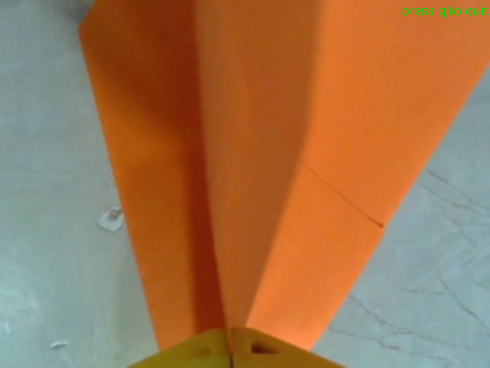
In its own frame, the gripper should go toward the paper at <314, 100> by 2.2 cm right and 4.6 cm up.
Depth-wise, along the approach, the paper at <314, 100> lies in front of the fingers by 4.3 cm.
